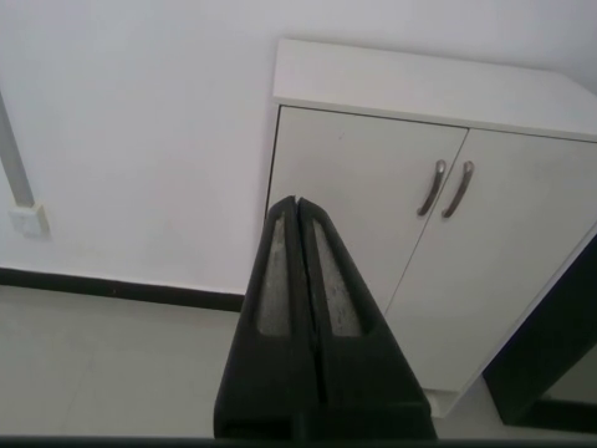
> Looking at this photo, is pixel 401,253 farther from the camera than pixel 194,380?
No.
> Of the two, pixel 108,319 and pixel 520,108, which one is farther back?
Pixel 108,319.
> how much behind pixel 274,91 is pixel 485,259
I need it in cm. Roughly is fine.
Roughly 11 cm.
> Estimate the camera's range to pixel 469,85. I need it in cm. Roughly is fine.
Roughly 39 cm.
